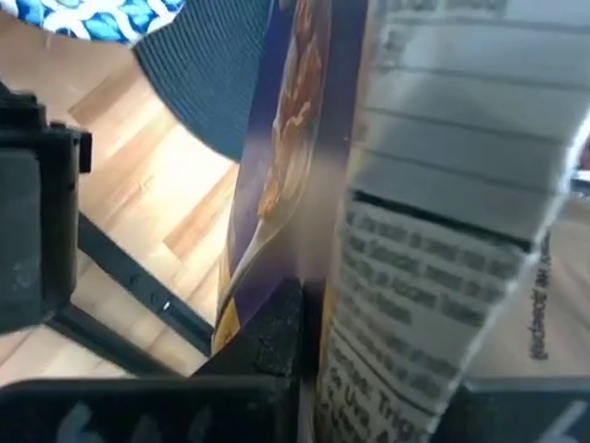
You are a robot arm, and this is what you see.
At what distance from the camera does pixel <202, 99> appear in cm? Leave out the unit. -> 32
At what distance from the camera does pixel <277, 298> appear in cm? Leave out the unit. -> 9
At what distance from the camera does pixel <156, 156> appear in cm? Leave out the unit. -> 31
